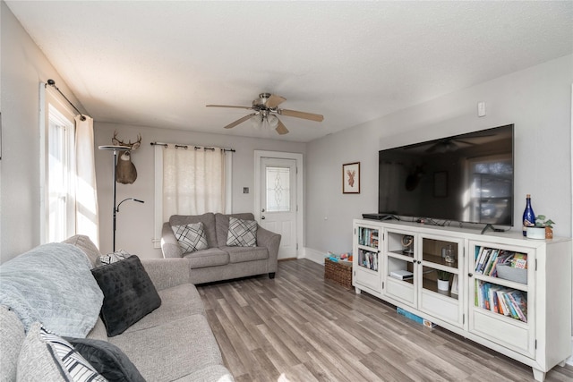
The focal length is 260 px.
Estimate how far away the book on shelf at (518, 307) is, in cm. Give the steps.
Edges: (518, 290), (518, 320)
Real size ≈ 22.1 cm
Size in pixels = 320 - 290 = 30 px
Depth = focal length * real size / size in pixels = 260 * 22.1 / 30 = 191.5 cm
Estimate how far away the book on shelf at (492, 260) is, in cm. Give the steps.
Edges: (495, 249), (488, 275)
Real size ≈ 22.1 cm
Size in pixels = sqrt((495 - 488)^2 + (275 - 249)^2) = 27 px
Depth = focal length * real size / size in pixels = 260 * 22.1 / 27 = 212.8 cm
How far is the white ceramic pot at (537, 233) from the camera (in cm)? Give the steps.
Edges: (526, 232), (545, 233)
Real size ≈ 14.1 cm
Size in pixels = sqrt((545 - 526)^2 + (233 - 232)^2) = 19 px
Depth = focal length * real size / size in pixels = 260 * 14.1 / 19 = 192.9 cm
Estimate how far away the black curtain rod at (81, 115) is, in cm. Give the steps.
Edges: (47, 80), (86, 119)
Real size ≈ 41.9 cm
Size in pixels = sqrt((86 - 47)^2 + (119 - 80)^2) = 55 px
Depth = focal length * real size / size in pixels = 260 * 41.9 / 55 = 198.1 cm
